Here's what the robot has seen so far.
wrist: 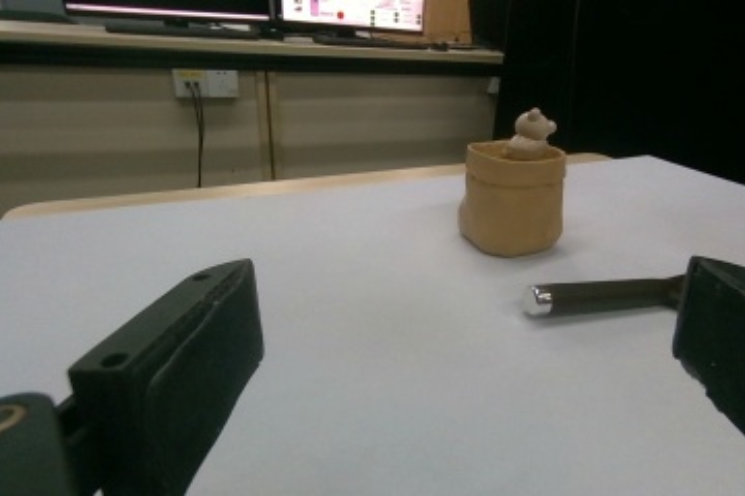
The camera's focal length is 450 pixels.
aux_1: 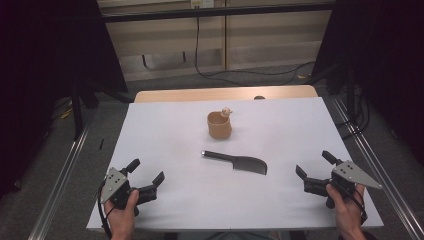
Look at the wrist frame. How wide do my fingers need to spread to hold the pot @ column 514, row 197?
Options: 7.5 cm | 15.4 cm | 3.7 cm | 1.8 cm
7.5 cm
